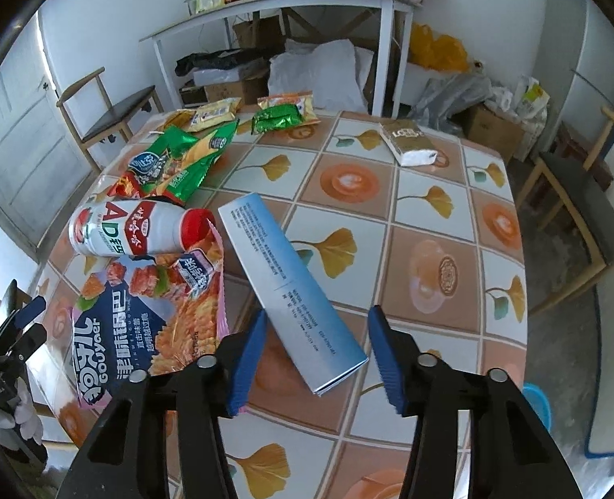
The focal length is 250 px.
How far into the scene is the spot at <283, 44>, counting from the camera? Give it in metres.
1.081
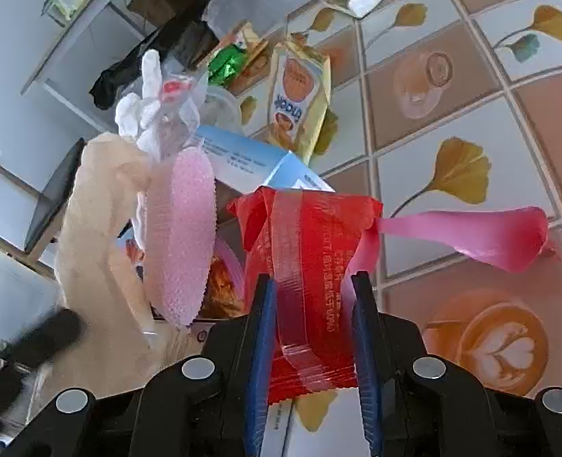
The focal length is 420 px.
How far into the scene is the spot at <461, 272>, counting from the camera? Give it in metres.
0.181
